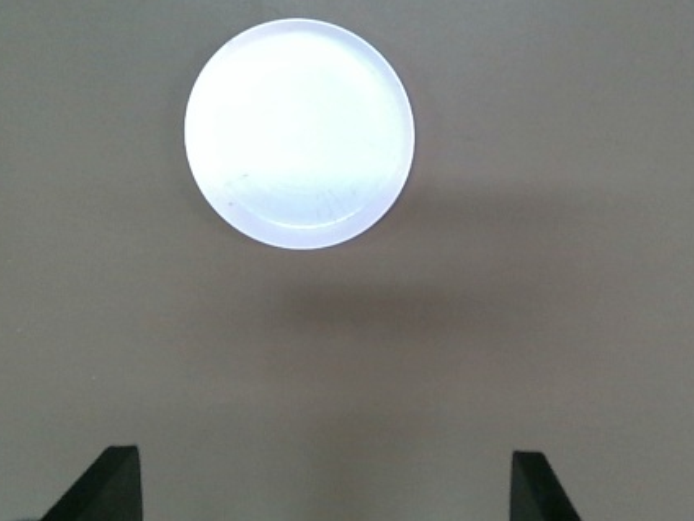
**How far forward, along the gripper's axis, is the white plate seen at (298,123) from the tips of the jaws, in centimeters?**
37.0 centimeters

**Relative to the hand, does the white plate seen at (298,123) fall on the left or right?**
left

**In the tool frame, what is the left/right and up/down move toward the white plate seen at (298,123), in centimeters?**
left by 4.7 centimeters, then up by 11.0 centimeters

